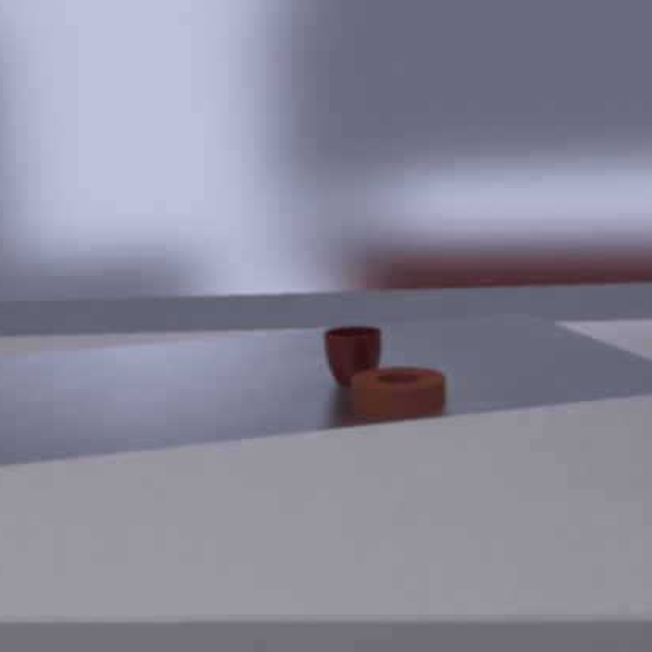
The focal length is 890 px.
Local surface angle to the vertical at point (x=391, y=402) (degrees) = 0
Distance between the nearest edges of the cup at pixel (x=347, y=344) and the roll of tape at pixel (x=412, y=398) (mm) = 16
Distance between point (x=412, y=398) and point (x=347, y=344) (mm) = 90
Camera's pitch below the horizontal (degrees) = 11
